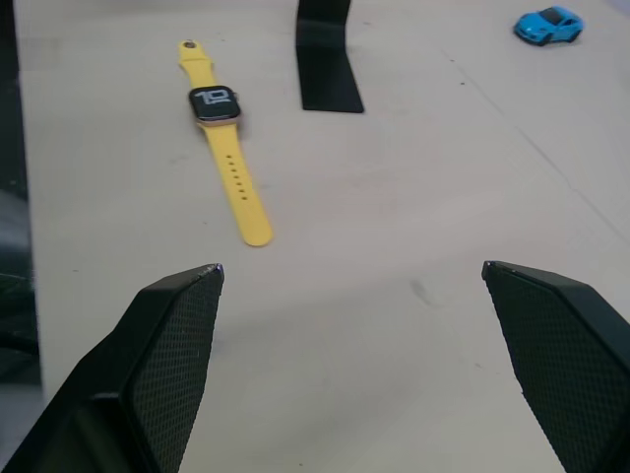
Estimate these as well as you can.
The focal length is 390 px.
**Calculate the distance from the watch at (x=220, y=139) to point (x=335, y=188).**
Just about 0.089 metres.

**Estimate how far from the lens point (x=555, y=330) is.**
0.073 metres from the camera.

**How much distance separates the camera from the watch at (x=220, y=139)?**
I'd estimate 0.273 metres.

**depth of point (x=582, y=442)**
About 0.066 metres from the camera.

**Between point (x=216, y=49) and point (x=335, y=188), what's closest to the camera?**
Should be point (x=335, y=188).

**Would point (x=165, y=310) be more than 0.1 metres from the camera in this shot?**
no

